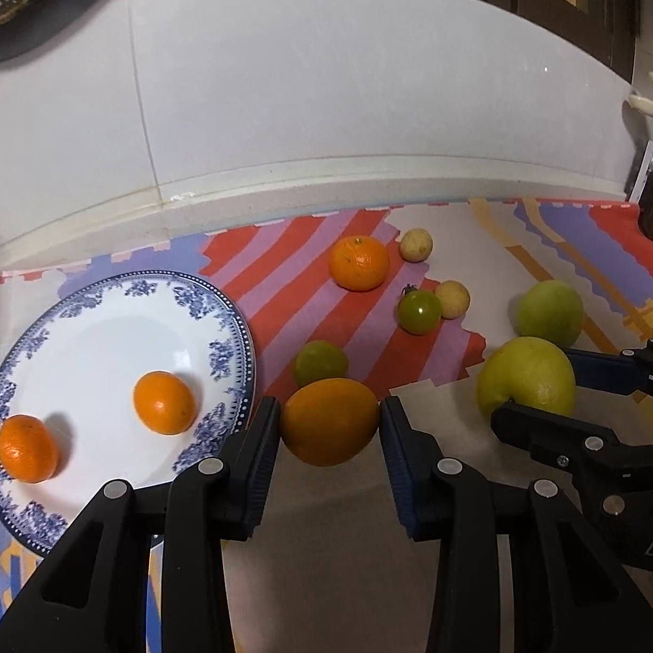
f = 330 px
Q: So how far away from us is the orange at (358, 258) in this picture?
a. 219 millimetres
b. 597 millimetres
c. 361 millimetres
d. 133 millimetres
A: a. 219 millimetres
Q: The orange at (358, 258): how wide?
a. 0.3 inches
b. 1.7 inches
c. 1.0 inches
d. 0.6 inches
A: b. 1.7 inches
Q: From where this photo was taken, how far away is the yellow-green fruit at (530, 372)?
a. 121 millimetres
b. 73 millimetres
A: a. 121 millimetres
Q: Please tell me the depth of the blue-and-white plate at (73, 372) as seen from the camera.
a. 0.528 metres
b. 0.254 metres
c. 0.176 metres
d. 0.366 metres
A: c. 0.176 metres
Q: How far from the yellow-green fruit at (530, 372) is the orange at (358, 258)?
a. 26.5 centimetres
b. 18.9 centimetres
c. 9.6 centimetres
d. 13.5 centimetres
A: d. 13.5 centimetres
